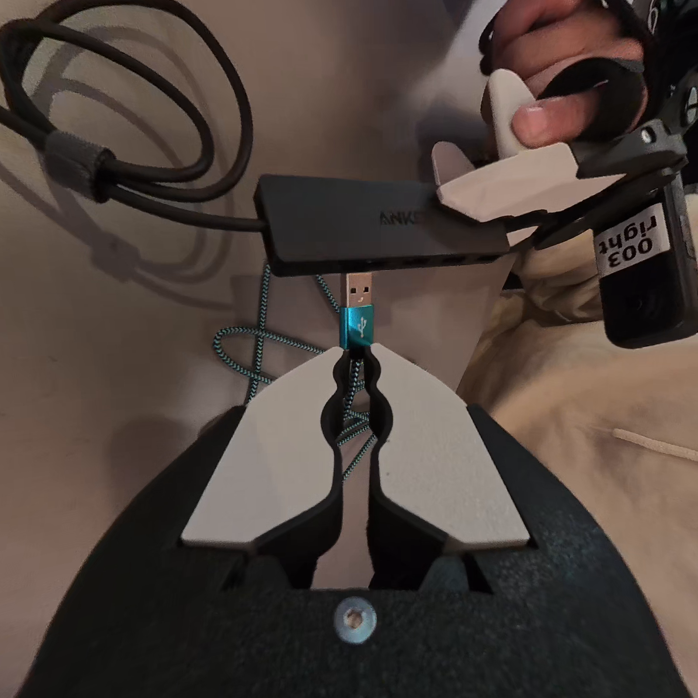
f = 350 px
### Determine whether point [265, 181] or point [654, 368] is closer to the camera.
Point [265, 181].

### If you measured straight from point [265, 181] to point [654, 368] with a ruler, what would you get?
362 mm.

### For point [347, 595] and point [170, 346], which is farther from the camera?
Point [170, 346].

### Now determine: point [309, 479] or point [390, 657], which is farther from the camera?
Point [309, 479].

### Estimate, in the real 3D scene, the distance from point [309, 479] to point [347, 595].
26 mm.

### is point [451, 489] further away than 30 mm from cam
Yes.

